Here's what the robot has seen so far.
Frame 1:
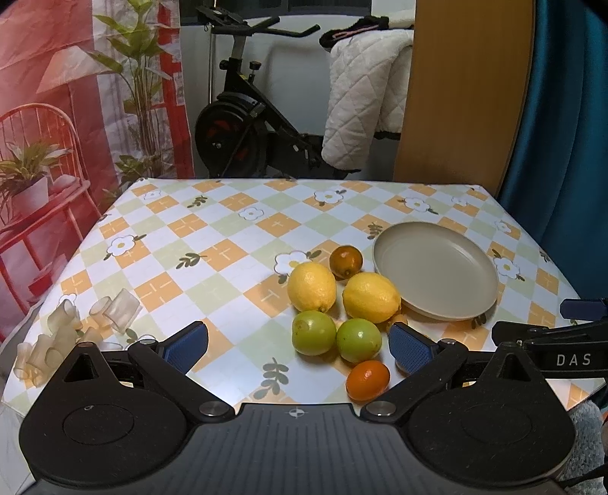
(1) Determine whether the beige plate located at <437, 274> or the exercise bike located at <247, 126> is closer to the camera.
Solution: The beige plate
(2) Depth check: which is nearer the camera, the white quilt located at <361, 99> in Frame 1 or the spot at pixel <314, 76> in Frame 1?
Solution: The white quilt located at <361, 99> in Frame 1
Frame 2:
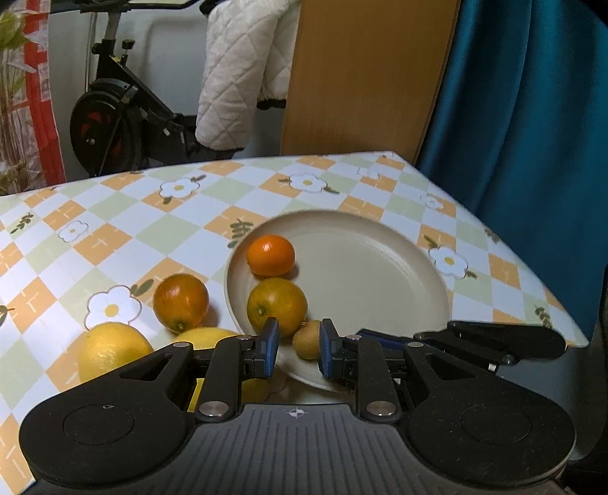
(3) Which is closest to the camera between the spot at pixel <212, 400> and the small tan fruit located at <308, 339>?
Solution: The spot at pixel <212, 400>
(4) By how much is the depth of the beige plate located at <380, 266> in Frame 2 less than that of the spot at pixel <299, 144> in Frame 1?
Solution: 70.9 centimetres
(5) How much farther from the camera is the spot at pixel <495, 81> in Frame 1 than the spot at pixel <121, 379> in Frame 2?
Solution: 39.2 centimetres
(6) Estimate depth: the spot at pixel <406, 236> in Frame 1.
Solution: 42.7 centimetres
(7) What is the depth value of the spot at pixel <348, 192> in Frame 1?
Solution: 55.8 centimetres
